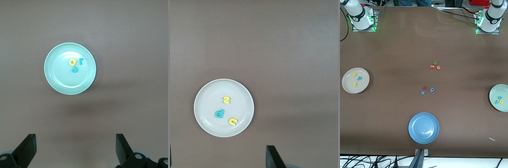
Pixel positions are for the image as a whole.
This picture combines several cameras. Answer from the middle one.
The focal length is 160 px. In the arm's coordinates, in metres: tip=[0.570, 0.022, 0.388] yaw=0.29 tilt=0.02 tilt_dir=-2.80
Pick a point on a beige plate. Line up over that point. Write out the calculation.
Beige plate: pixel (206, 122)
Where the gripper would land: (228, 94)
Gap right in the picture: about -0.074 m
Gap up in the picture: about -0.099 m
Picture right, in the arm's axes = (cos(yaw), sin(yaw)) = (cos(0.29), sin(0.29)) = (0.958, 0.286)
Picture up, in the arm's axes = (-sin(yaw), cos(yaw)) = (-0.286, 0.958)
Move = gap right * picture right + gap up * picture up = -0.074 * (0.958, 0.286) + (-0.099) * (-0.286, 0.958) = (-0.043, -0.116) m
New position = tip + move = (0.570, 0.022) + (-0.043, -0.116) = (0.527, -0.094) m
Distance to move = sqrt((-0.043)^2 + (-0.116)^2) = 0.124 m
Lined up already (within 0.02 m)? 0.124 >= 0.02, so no
